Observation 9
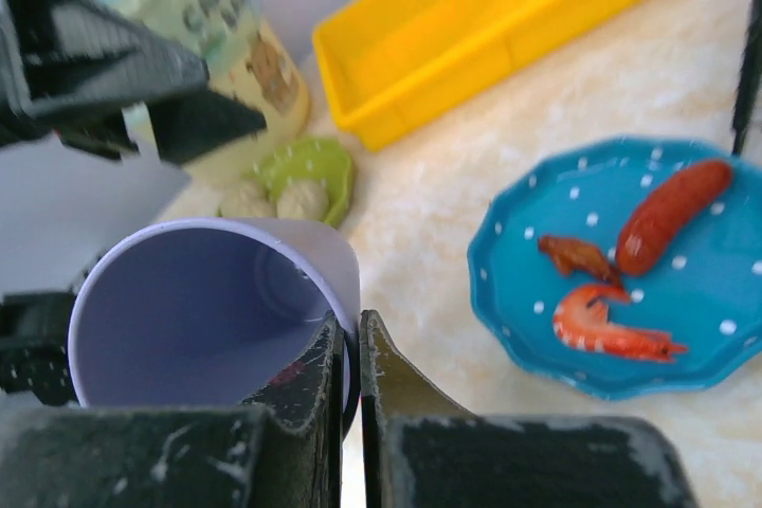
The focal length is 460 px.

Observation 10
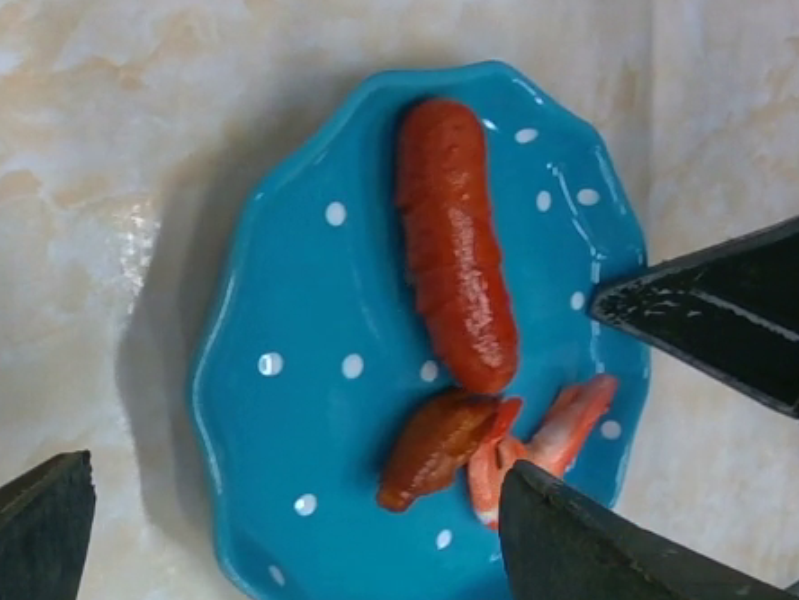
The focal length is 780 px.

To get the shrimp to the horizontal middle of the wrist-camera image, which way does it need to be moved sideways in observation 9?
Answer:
left
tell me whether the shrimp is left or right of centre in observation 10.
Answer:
right
